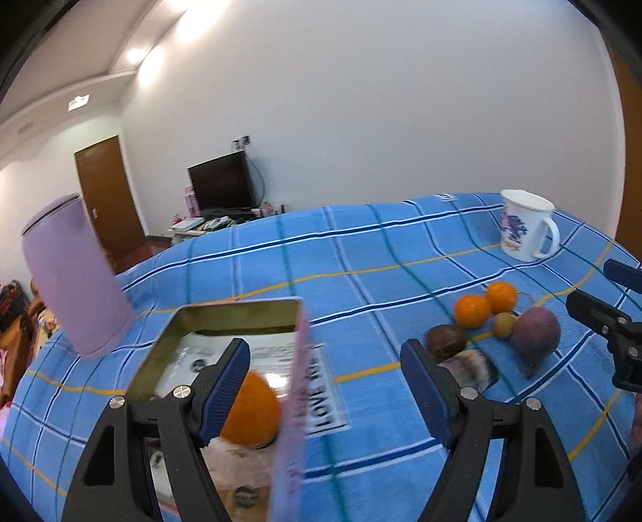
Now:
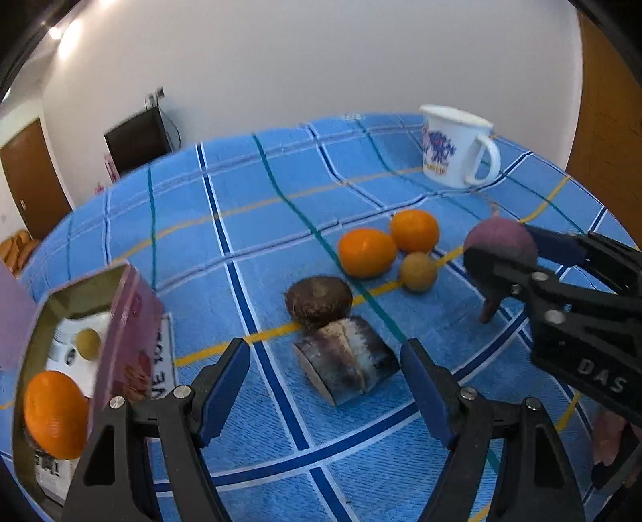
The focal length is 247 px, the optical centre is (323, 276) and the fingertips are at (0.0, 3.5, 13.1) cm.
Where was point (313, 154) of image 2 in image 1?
[420, 229]
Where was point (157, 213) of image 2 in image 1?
[291, 260]
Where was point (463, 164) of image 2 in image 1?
[532, 241]
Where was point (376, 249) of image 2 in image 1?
[480, 309]
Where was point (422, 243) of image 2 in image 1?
[507, 306]
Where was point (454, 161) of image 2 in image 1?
[525, 239]
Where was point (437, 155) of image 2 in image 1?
[513, 234]
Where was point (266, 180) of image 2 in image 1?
[385, 248]
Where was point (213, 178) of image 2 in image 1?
[340, 239]
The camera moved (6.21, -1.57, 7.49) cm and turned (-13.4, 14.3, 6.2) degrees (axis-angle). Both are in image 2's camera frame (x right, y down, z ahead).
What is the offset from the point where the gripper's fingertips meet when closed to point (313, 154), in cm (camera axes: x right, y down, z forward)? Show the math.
In image 1: (420, 229)
Lens distortion: too large to triangulate
Estimated depth ≈ 29.2 cm
Right of the camera ≈ -1.3 cm
Down from the camera ≈ -15.8 cm
Offset = (right, down, depth) - fingertips = (-1.3, -15.8, 29.2) - (0.0, 3.5, 13.1) = (-1.3, -19.3, 16.1) cm
Between the fingers? no
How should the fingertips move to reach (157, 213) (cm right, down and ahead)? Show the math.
In image 1: (291, 260)
Lens distortion: too large to triangulate
Estimated depth ≈ 24.2 cm
Right of the camera ≈ -20.0 cm
Down from the camera ≈ -7.7 cm
Offset = (right, down, depth) - fingertips = (-20.0, -7.7, 24.2) - (0.0, 3.5, 13.1) = (-20.0, -11.2, 11.1) cm
Between the fingers? no
